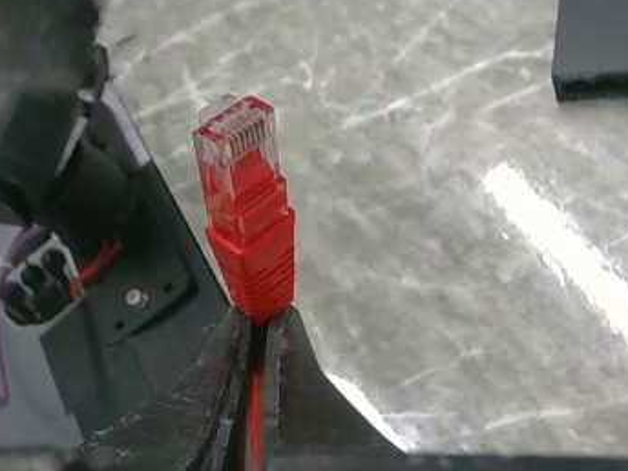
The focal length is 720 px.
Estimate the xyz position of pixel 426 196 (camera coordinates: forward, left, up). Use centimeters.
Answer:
(40.4, -6.2, 2.2)

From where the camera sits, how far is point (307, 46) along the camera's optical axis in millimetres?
489

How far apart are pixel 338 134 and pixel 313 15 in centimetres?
10.4

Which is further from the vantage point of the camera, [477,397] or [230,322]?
[477,397]

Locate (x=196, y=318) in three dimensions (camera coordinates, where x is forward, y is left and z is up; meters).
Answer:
(0.434, 0.072, -0.050)

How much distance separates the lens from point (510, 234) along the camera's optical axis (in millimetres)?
375

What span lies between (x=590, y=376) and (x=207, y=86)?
0.32 metres

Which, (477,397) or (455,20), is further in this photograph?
(455,20)

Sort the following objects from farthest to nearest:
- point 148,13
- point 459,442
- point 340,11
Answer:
point 148,13 > point 340,11 > point 459,442

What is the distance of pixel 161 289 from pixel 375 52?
20.3 centimetres

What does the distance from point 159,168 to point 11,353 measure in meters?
0.16

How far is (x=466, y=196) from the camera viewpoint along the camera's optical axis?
0.39 m

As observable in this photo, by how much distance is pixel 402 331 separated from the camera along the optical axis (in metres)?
0.38

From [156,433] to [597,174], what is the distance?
33.4 cm

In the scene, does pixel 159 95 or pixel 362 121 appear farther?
pixel 159 95

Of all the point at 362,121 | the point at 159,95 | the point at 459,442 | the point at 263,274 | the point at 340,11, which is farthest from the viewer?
the point at 159,95

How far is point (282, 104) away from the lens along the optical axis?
18.80 inches

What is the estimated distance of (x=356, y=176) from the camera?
1.409 ft

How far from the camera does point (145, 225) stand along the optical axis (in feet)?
1.55

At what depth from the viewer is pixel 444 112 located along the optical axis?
42.2 centimetres

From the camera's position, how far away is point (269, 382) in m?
0.10

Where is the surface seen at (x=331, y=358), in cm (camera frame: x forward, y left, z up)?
(38.9, -0.9, -6.7)
